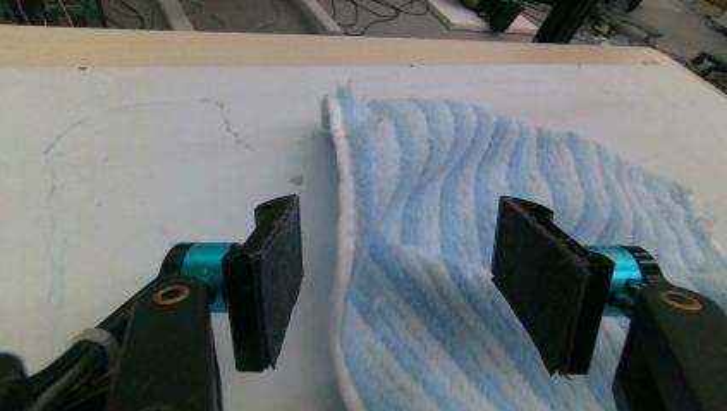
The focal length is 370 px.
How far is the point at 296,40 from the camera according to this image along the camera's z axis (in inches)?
10.20

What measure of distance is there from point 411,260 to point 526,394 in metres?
0.052

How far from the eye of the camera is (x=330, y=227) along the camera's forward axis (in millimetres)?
158

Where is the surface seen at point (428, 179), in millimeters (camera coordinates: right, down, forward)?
(30, -12, 174)

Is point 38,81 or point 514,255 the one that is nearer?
point 514,255

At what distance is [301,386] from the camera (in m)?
0.115

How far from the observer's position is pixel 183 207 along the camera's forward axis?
0.476ft

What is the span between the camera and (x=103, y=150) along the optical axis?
6.00 inches

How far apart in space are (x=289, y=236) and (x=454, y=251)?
3.35 inches

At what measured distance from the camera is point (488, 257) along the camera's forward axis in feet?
0.518

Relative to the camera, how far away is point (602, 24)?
2666mm

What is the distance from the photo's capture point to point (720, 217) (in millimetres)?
258

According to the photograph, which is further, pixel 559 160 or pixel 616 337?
pixel 559 160

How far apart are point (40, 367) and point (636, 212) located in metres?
0.269

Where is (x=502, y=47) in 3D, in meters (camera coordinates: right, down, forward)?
(0.136, -0.155, 0.363)

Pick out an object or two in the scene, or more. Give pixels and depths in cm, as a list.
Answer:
- white hem (342, 233): 13.6 cm

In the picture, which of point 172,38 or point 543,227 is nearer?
point 543,227

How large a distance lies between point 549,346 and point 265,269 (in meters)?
0.060
